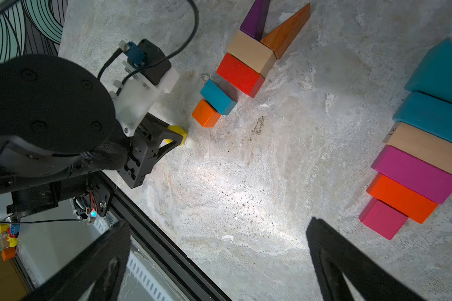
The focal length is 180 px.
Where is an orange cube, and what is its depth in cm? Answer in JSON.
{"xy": [206, 113], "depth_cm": 27.4}
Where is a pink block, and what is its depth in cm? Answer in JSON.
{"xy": [382, 219], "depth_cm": 19.6}
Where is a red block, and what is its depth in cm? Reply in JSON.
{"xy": [239, 73], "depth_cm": 24.7}
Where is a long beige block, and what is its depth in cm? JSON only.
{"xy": [425, 146], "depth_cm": 18.0}
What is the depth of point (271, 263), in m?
0.26
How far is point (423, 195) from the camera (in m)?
0.18
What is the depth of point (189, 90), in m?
0.31
